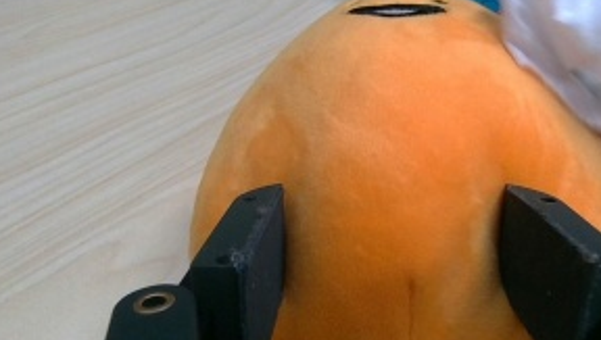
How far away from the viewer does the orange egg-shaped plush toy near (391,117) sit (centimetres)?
About 9 cm.
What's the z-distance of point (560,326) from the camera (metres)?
About 0.07 m.
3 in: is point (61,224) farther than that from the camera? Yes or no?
Yes.
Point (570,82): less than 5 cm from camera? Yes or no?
No.
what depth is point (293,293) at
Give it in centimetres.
About 9 cm.
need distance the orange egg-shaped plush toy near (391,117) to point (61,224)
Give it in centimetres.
About 15 cm.
